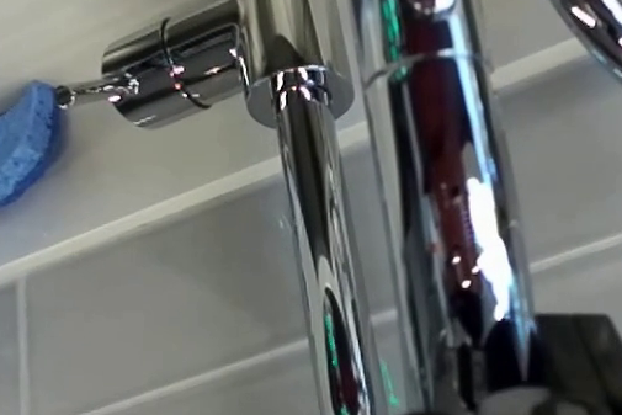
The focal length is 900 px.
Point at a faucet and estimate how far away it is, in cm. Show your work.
Pixel: (445, 175)
Endpoints: (377, 158), (502, 140)
Size in pixels = sqrt((502 - 377)**2 + (158 - 140)**2) = 126 px
Real size ~ 2.5 cm
Depth = focal length * real size / size in pixels = 900 * 2.5 / 126 = 17.9 cm
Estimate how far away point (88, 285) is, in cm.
53.2
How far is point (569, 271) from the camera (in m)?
0.433
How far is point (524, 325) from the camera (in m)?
0.165
